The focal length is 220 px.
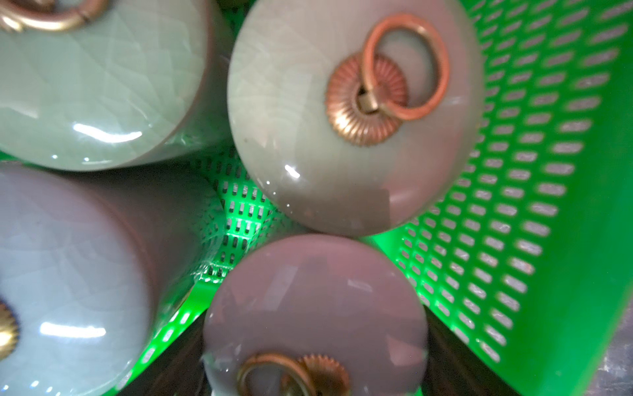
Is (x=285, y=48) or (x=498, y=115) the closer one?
(x=285, y=48)

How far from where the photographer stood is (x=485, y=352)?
0.093 metres

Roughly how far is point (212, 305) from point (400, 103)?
8.1 cm

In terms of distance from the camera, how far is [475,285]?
100mm

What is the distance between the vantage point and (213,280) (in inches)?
6.50

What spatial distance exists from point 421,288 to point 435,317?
0.152 feet

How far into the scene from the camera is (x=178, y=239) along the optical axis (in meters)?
0.097

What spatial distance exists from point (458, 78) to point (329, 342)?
84mm

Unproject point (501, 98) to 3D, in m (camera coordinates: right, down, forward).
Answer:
(0.089, -0.042, 0.104)

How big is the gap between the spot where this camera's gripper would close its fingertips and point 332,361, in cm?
3.2

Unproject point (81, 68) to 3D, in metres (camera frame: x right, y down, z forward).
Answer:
(-0.063, -0.032, 0.061)

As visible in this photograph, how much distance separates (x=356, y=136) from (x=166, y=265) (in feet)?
0.277

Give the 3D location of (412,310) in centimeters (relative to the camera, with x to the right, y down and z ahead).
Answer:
(3.1, 3.4, 6.9)

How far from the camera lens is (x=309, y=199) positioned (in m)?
0.073

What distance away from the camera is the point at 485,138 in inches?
4.25

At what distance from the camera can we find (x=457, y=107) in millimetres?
70

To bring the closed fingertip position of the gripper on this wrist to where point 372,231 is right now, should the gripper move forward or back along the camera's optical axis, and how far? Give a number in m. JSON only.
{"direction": "back", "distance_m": 0.019}

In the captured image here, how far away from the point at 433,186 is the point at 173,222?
10.5 cm

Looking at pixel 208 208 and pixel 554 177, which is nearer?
pixel 554 177

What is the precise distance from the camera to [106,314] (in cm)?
7.4

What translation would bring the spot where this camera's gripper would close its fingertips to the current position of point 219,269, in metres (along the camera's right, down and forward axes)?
(-0.069, 0.001, 0.069)

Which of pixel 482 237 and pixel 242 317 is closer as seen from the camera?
pixel 242 317

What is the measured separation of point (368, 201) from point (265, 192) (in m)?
0.035

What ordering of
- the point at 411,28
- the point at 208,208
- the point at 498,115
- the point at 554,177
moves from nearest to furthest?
1. the point at 411,28
2. the point at 554,177
3. the point at 498,115
4. the point at 208,208

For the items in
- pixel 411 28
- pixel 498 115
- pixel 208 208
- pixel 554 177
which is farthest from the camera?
pixel 208 208

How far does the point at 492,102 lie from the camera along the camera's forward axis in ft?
0.353

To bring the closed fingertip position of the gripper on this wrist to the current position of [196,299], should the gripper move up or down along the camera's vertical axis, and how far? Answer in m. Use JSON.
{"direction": "down", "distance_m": 0.021}
